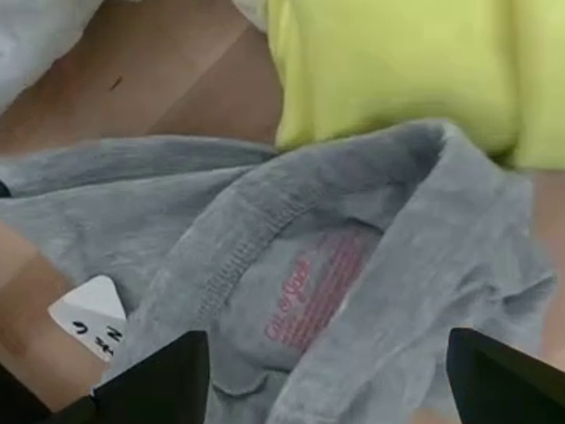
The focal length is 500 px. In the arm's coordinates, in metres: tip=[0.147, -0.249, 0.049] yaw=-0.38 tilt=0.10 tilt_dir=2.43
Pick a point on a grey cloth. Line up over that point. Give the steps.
Grey cloth: at (320, 269)
Going straight down, the gripper lands at: (326, 286)
Offset right in the image ≈ -0.003 m
Offset up in the image ≈ 0.004 m
Image right, in the arm's axes = (cos(yaw), sin(yaw)) = (cos(-0.38), sin(-0.38)) = (0.929, -0.371)
Image up, in the arm's axes = (-sin(yaw), cos(yaw)) = (0.371, 0.929)
Move = offset right × image right + offset up × image up = -0.003 × (0.929, -0.371) + 0.004 × (0.371, 0.929) = (-0.001, 0.005) m
Target = tip + move = (0.147, -0.249) + (-0.001, 0.005) = (0.146, -0.244) m
Distance to move = √((-0.001)² + 0.005²) = 0.005 m
Lined up to begin with (within 0.02 m)? 0.005 < 0.02, so yes
